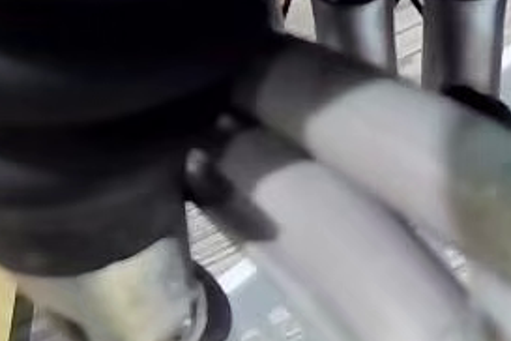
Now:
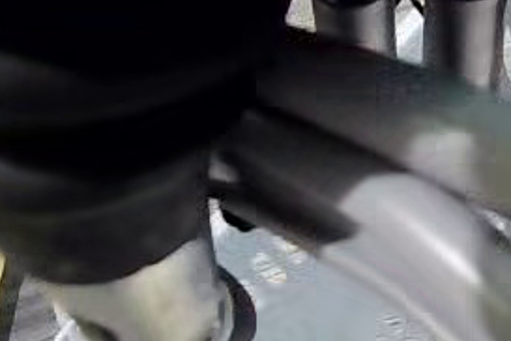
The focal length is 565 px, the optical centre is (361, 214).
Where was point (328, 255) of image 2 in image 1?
moved
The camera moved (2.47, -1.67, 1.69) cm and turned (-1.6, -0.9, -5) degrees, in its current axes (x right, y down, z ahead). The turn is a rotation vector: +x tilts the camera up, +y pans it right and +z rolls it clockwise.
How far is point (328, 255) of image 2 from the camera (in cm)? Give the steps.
Same point in image 1: it moved, so can't triangulate
Depth by eye ≈ 8.8 cm
